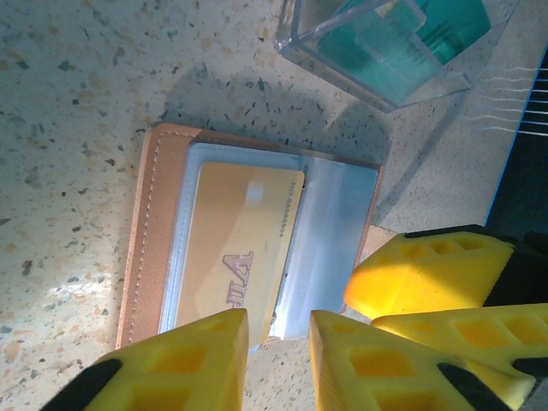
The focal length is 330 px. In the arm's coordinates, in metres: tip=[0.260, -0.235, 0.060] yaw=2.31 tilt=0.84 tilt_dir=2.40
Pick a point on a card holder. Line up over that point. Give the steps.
Card holder: at (154, 248)
Going straight down, the gripper lands at: (194, 272)
Error right in the picture ≈ -0.012 m
Error up in the picture ≈ 0.014 m
Picture right, in the arm's axes = (cos(yaw), sin(yaw)) = (cos(2.31), sin(2.31)) = (-0.674, 0.739)
Picture up, in the arm's axes = (-sin(yaw), cos(yaw)) = (-0.739, -0.674)
Move = error right × picture right + error up × picture up = -0.012 × (-0.674, 0.739) + 0.014 × (-0.739, -0.674) = (-0.002, -0.018) m
Goal = tip + move = (0.260, -0.235) + (-0.002, -0.018) = (0.258, -0.253) m
Distance to move = √((-0.002)² + (-0.018)²) = 0.018 m
Lined up before moving (within 0.02 m)? 0.018 < 0.02, so yes
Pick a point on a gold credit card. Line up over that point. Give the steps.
Gold credit card: at (235, 248)
Going straight down, the gripper lands at: (194, 272)
Error right in the picture ≈ 0.019 m
Error up in the picture ≈ 0.002 m
Picture right, in the arm's axes = (cos(yaw), sin(yaw)) = (cos(2.31), sin(2.31)) = (-0.674, 0.739)
Picture up, in the arm's axes = (-sin(yaw), cos(yaw)) = (-0.739, -0.674)
Move = error right × picture right + error up × picture up = 0.019 × (-0.674, 0.739) + 0.002 × (-0.739, -0.674) = (-0.014, 0.013) m
Goal = tip + move = (0.260, -0.235) + (-0.014, 0.013) = (0.246, -0.222) m
Distance to move = √((-0.014)² + 0.013²) = 0.019 m
Lined up before moving (within 0.02 m)? 0.019 < 0.02, so yes
